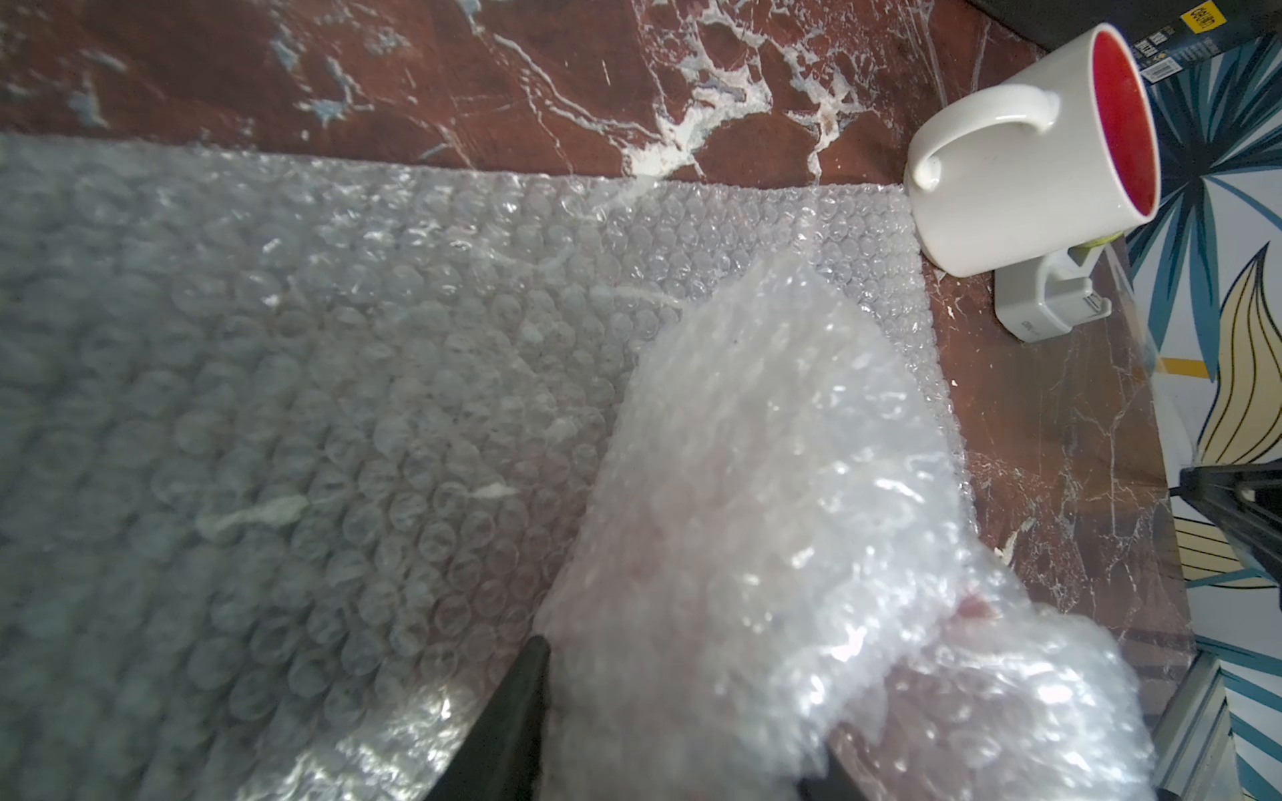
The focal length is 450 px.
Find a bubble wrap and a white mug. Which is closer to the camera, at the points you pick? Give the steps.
Bubble wrap: at (318, 360), depth: about 11.3 cm
White mug: at (1030, 176), depth: about 20.4 cm
Comparison: 11.3 < 20.4
Answer: bubble wrap
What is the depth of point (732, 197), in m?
0.189
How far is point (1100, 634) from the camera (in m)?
0.089
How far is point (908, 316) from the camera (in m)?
0.244
